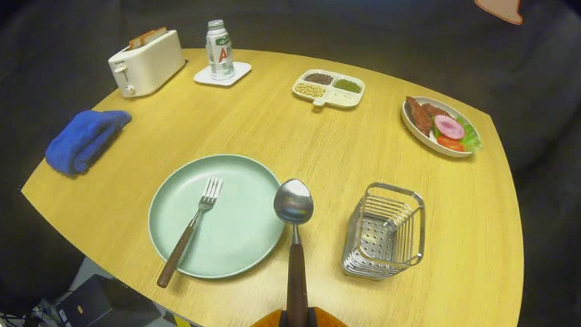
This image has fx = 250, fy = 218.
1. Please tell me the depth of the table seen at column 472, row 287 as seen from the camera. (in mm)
Approximately 268 millimetres
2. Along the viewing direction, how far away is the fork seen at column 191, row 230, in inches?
Approximately 12.2 inches
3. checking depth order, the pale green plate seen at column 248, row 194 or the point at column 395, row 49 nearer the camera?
The pale green plate seen at column 248, row 194
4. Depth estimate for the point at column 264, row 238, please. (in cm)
Approximately 32.1 centimetres
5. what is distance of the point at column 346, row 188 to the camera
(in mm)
Approximately 397 millimetres
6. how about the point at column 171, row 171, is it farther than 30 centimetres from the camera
Yes
